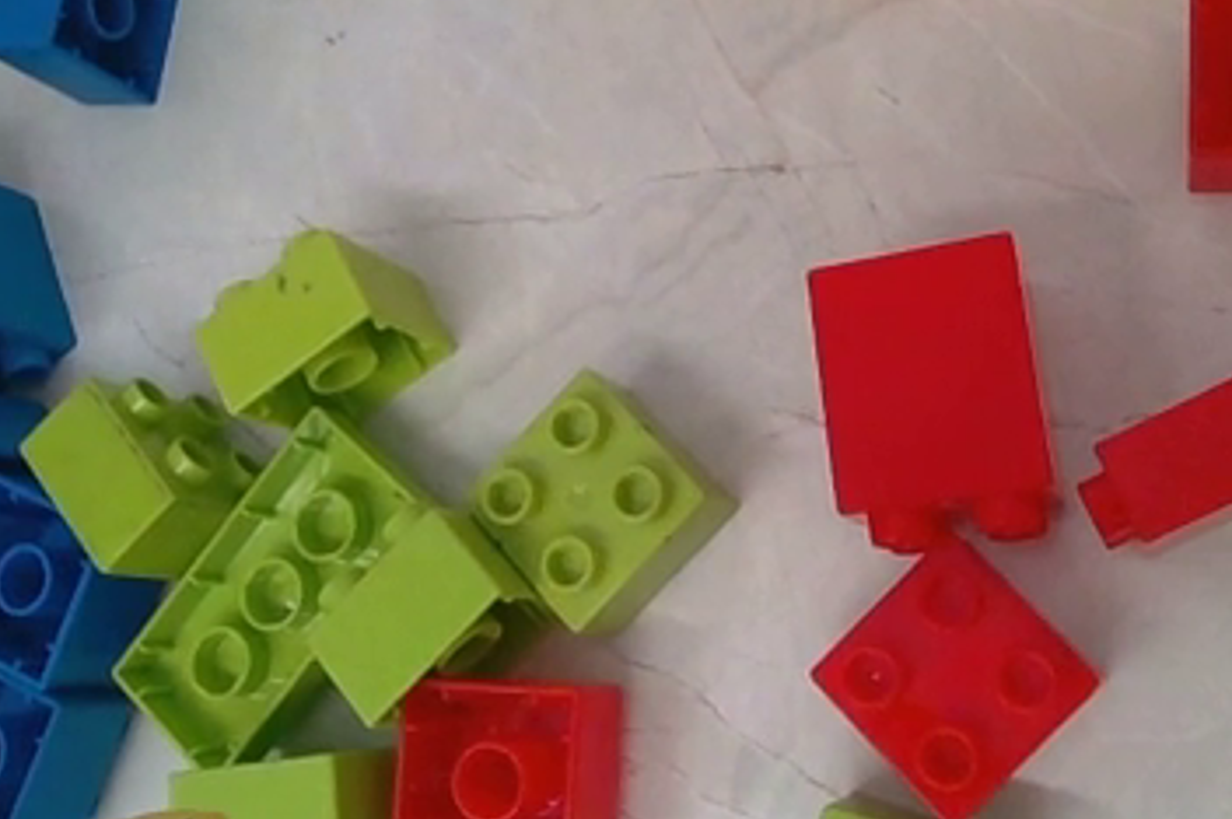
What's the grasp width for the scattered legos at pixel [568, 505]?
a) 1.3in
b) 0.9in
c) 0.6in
a
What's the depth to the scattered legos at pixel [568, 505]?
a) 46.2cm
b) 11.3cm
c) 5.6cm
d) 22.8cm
d
